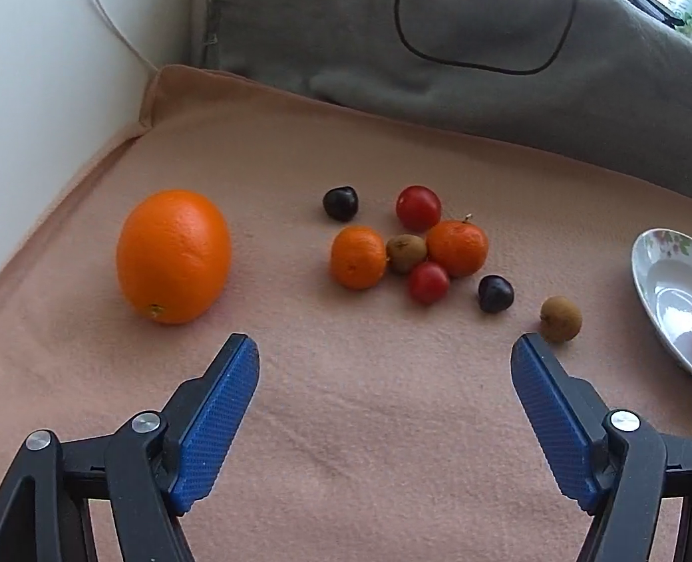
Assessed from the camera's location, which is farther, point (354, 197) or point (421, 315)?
point (354, 197)

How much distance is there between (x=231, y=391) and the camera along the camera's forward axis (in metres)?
0.099

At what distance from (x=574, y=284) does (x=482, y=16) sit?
0.237 meters

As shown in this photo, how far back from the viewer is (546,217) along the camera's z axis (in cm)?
32.2

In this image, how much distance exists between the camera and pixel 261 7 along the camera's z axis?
319mm

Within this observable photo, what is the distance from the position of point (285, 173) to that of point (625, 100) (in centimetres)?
32.9

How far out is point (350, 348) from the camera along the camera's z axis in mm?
221

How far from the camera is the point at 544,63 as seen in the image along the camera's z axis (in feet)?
0.928

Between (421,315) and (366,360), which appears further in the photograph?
(421,315)

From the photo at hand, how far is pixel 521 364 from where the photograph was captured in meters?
0.107

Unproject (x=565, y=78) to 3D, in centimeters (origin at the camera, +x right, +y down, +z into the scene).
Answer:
(19.8, -18.1, 30.0)

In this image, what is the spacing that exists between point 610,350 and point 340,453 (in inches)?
7.52

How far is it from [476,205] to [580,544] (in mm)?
261

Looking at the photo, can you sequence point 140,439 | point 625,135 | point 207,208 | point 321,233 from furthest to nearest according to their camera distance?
point 625,135 → point 321,233 → point 207,208 → point 140,439

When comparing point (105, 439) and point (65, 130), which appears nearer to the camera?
point (105, 439)

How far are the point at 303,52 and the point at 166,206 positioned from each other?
9.71 inches

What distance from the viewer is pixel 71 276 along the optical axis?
21.7 centimetres

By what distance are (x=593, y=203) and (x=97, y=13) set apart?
46.9cm

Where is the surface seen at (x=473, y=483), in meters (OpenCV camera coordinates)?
(0.058, 0.099, 0.172)

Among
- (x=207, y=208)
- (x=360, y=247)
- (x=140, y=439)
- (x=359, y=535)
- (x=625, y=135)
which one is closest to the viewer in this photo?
(x=140, y=439)

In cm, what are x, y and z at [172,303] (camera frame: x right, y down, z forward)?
(-8.6, 1.3, 19.0)

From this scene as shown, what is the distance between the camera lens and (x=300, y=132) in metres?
0.354

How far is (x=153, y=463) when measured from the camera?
70 mm
